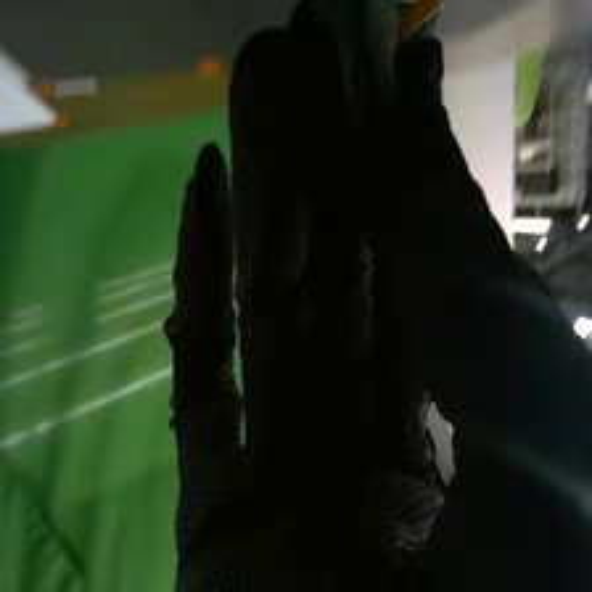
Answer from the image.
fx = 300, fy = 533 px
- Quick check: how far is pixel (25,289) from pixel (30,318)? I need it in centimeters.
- ~6.0 centimeters
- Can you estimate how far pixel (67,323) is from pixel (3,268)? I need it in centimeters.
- Best guess: 20.2 centimeters.
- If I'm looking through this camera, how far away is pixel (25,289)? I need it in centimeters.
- 103.5 centimeters or so.
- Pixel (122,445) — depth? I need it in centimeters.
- 118.7 centimeters.
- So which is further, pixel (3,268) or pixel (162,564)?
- That's pixel (162,564).
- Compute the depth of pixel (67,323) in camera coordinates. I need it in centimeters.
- That's 109.3 centimeters.
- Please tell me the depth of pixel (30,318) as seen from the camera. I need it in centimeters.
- Close to 104.8 centimeters.
